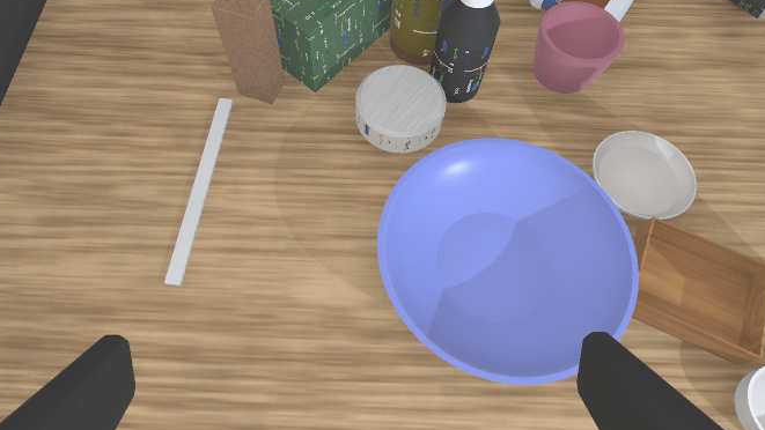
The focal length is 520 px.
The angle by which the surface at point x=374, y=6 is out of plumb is 0°.
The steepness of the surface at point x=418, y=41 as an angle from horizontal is 90°.
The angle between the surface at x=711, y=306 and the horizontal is 0°.
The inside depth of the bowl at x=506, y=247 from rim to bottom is 4.3 cm.
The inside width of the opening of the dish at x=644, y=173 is 8.8 cm.
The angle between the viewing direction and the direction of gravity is 24°.
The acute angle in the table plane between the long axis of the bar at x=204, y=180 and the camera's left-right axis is 85°.
